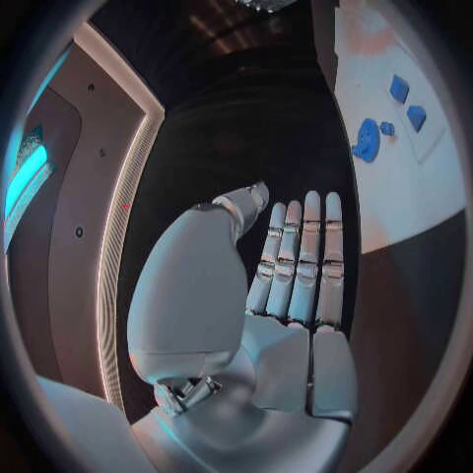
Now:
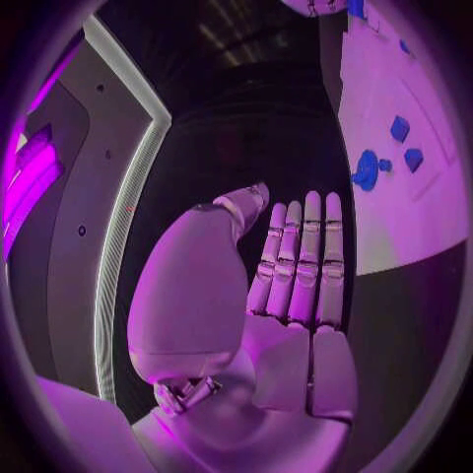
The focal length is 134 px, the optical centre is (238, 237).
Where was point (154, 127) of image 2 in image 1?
[147, 122]
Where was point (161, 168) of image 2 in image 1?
[156, 162]
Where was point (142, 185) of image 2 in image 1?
[137, 182]
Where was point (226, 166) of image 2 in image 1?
[221, 154]
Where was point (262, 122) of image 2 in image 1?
[257, 109]
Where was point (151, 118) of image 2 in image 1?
[143, 113]
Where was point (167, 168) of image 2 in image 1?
[162, 163]
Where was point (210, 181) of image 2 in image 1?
[206, 171]
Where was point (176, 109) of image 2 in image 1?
[169, 102]
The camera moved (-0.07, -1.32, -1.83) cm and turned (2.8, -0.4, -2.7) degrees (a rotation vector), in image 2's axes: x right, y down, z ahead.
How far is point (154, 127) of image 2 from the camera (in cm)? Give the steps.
Same point in image 1: (147, 122)
Lens distortion: too large to triangulate
Depth by eye ≈ 128.2 cm
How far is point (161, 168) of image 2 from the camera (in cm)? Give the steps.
Same point in image 1: (156, 162)
Lens distortion: too large to triangulate
Depth by eye ≈ 116.8 cm
